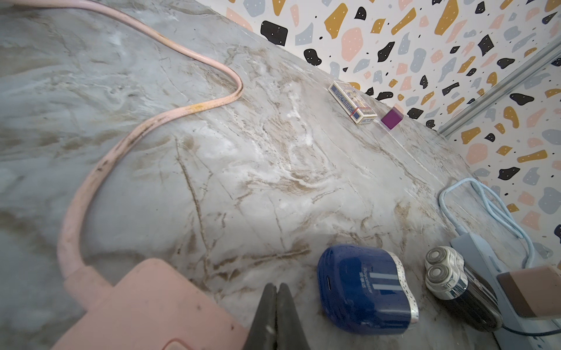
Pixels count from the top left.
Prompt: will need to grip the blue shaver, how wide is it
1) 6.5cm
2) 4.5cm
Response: 1) 6.5cm

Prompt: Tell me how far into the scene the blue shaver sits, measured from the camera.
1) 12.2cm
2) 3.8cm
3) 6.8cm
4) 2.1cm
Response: 1) 12.2cm

